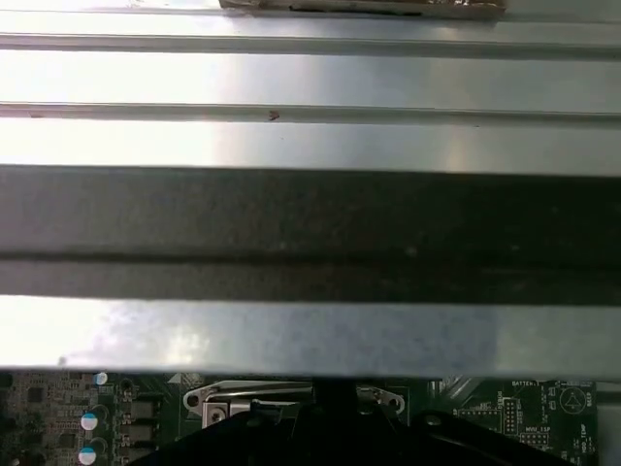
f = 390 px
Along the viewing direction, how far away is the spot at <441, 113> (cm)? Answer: 21.7 cm
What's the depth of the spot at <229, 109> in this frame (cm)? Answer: 21.8 cm
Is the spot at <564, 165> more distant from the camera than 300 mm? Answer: no
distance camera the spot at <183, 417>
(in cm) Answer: 17.8 cm
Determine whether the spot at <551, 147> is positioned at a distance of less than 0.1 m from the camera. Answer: no
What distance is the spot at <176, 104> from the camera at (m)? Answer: 0.216 m
